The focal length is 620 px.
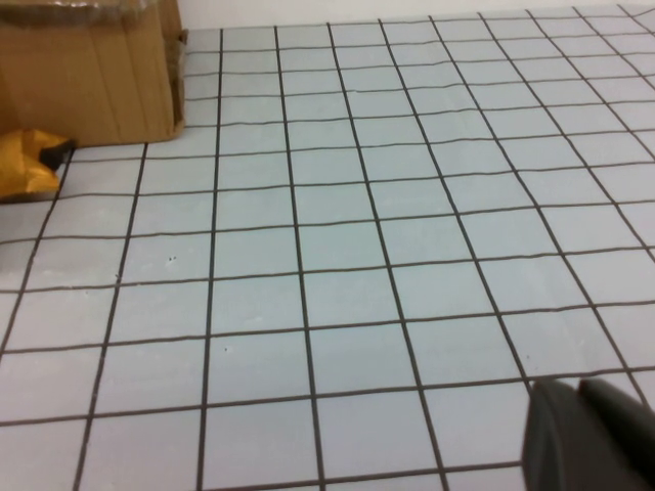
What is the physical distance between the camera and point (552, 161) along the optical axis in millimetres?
426

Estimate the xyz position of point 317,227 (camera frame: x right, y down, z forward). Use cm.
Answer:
(-0.5, -1.9, 37.1)

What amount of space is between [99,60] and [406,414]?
0.27 meters

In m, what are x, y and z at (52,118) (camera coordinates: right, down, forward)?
(-0.174, -0.090, 0.399)

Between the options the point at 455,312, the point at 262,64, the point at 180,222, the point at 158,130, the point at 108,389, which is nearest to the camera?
the point at 108,389

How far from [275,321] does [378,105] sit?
0.23 metres

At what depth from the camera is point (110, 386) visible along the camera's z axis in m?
0.29

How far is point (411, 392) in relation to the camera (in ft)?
0.95

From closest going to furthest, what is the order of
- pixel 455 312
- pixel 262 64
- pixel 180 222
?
pixel 455 312, pixel 180 222, pixel 262 64

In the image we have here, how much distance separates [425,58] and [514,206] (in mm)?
198

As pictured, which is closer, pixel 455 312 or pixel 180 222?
pixel 455 312

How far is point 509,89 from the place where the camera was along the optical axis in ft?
1.62

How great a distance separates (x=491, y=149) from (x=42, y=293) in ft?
0.98

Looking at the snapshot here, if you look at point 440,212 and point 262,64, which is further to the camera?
point 262,64

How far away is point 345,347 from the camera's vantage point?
1.009 ft

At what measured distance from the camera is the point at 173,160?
41.6 centimetres

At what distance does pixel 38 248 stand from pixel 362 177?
0.20 metres

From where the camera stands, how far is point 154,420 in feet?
0.91

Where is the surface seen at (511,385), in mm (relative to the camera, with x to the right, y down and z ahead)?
(87, 59, 294)

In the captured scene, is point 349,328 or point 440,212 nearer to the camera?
point 349,328

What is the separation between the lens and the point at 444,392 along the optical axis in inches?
11.44

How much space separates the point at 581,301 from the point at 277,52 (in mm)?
331

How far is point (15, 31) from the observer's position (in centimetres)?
35.1
